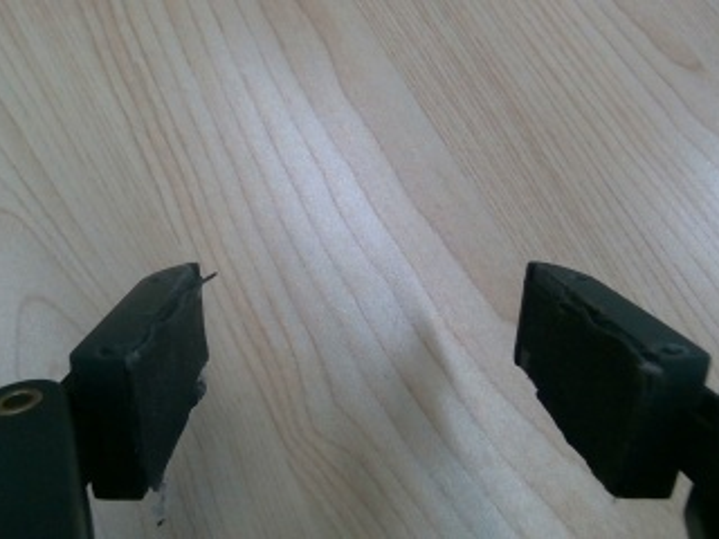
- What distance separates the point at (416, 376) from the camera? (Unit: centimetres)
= 14
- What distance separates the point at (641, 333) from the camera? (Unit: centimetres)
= 7
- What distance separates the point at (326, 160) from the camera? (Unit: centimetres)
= 15
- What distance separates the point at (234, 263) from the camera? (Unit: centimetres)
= 14
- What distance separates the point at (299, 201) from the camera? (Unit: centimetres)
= 15
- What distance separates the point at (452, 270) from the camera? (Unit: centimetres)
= 15
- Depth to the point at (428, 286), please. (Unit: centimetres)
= 15
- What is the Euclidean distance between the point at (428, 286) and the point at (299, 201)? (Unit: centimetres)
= 5
